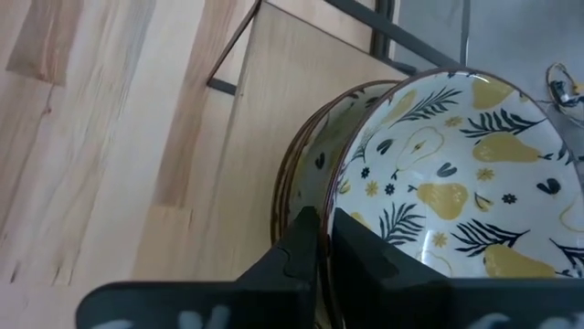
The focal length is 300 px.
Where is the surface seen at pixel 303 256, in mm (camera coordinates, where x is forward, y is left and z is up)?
(69, -3, -21)

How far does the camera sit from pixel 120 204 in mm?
267

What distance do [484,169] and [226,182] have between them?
5.10 inches

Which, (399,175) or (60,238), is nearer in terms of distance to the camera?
(399,175)

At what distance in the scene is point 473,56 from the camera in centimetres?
202.1

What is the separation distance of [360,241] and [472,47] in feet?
8.035

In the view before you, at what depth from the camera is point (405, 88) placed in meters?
0.103

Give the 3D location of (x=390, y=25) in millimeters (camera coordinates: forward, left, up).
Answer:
(184, -62, 87)

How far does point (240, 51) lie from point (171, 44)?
73 mm

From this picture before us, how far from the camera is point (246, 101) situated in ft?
0.570

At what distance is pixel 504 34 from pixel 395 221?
2.813 metres

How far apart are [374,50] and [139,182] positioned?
1.146 ft

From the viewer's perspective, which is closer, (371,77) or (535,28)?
(371,77)

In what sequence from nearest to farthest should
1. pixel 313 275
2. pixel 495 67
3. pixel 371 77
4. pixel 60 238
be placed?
1. pixel 313 275
2. pixel 371 77
3. pixel 60 238
4. pixel 495 67

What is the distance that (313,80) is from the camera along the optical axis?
19.7 centimetres

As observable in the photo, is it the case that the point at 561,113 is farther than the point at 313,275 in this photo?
Yes

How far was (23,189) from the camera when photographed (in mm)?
238

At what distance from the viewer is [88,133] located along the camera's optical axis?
26.2cm

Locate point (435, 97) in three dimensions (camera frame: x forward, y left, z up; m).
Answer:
(0.116, -0.057, 0.026)

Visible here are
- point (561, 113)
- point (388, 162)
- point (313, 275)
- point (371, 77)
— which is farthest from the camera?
point (561, 113)

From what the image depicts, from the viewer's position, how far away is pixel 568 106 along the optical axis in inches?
95.05

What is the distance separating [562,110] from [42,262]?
3255 mm

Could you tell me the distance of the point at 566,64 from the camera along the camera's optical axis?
101.21 inches
